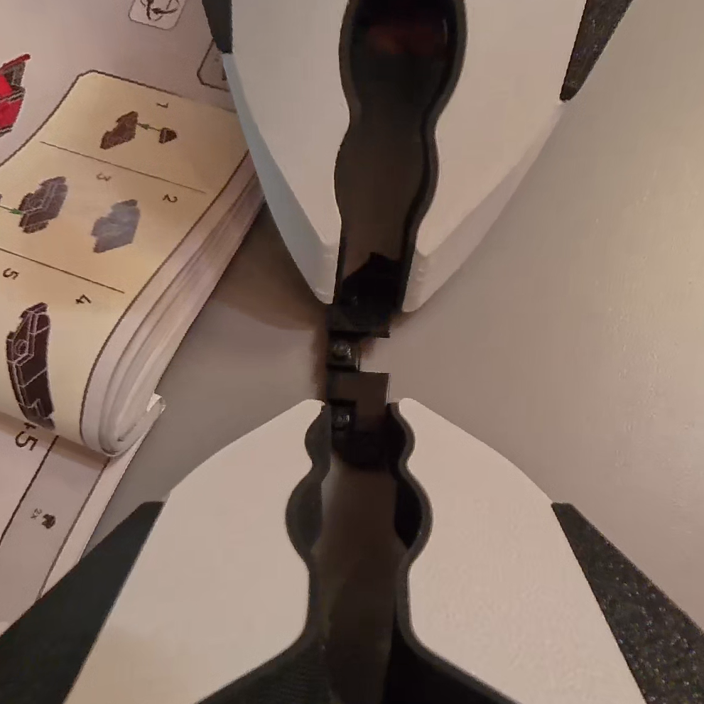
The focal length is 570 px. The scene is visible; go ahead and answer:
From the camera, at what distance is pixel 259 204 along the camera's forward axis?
16.9cm

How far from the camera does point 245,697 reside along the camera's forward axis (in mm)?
61

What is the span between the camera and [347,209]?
0.553 feet

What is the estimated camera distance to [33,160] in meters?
0.171

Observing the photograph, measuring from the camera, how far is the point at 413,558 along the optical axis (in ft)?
0.265

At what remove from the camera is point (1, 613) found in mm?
140

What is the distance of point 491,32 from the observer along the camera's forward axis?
0.392 ft

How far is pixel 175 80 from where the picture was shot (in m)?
0.185

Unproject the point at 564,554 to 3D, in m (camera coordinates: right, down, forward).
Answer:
(0.032, 0.031, 0.081)

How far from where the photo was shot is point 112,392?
136mm
